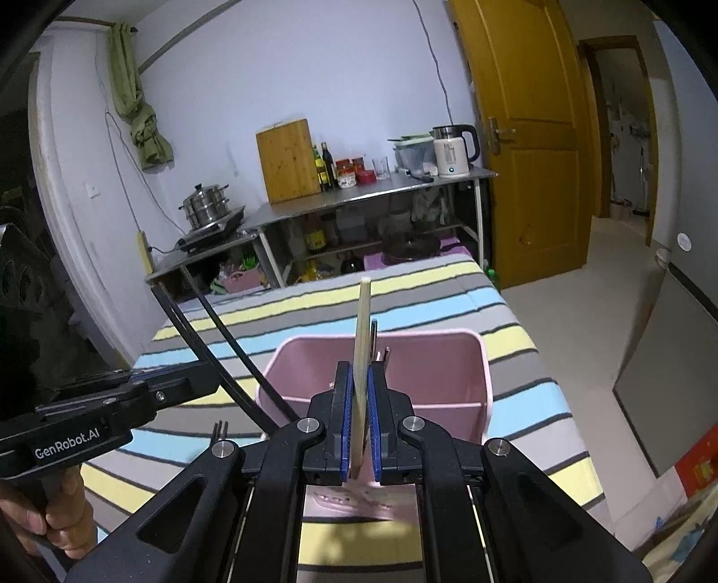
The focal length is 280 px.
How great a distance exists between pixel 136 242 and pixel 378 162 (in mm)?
1369

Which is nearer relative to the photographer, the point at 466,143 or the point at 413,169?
the point at 466,143

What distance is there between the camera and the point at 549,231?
4.268ft

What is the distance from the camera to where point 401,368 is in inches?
7.86

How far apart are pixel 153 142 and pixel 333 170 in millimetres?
1168

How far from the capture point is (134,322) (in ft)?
3.567

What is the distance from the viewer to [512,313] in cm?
36.0

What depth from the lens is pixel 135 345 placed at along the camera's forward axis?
1.089 meters

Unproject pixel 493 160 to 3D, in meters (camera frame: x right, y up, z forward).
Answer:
(0.656, 0.673, 1.085)

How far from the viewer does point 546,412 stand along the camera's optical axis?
219 mm

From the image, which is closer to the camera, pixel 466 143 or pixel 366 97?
pixel 466 143

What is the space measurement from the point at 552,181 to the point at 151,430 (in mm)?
1850

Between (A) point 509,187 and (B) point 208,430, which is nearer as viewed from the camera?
(B) point 208,430

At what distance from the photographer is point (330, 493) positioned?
17.9 cm

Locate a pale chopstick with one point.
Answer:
(364, 323)

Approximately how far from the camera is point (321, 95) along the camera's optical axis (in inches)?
47.31

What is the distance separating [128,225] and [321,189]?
43.62 inches

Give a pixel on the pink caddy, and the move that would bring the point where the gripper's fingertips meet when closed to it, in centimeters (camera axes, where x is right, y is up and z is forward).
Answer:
[449,372], offset (6.7, -1.6, 6.1)

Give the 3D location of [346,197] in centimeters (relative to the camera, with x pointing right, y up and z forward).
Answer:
(-4.5, 44.4, 114.0)
